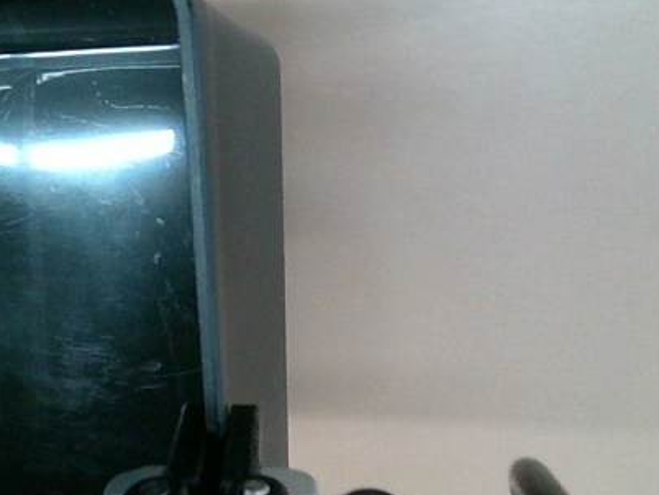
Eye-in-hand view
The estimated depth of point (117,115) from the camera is 23 cm.
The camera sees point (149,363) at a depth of 25 cm.
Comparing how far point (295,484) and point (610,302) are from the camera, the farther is point (610,302).
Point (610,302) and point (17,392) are 32 cm apart.
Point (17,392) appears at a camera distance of 27 cm.
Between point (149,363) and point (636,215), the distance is 27 cm.
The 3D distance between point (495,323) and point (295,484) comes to 27 cm.
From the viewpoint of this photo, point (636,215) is 36 cm away.
